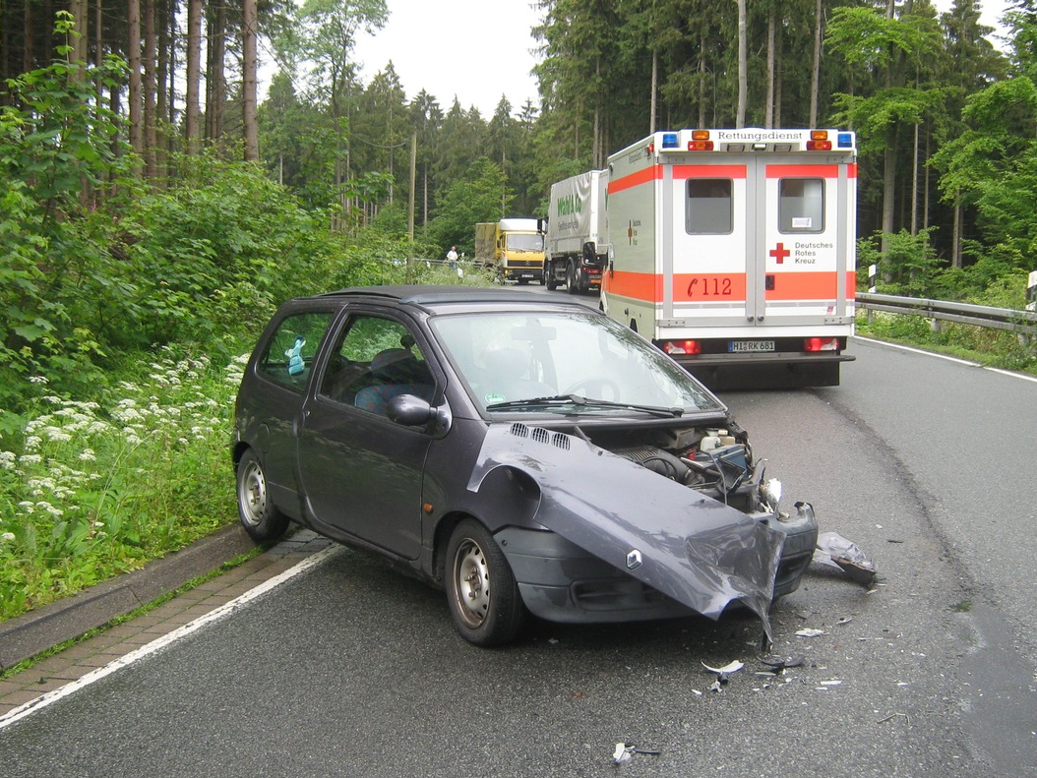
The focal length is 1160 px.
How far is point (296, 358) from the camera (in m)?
7.38
